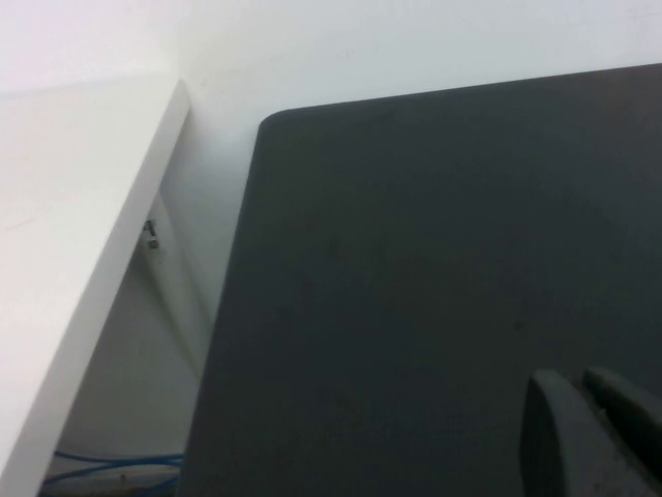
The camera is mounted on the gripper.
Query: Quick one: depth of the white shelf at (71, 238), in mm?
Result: 479 mm
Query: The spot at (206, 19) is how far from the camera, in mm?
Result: 594 mm
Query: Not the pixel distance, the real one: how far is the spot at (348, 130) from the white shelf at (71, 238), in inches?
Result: 10.5 in
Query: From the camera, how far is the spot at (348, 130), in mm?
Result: 601 mm
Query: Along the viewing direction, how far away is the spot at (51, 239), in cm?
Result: 48.1 cm
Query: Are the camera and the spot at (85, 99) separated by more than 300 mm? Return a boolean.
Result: True
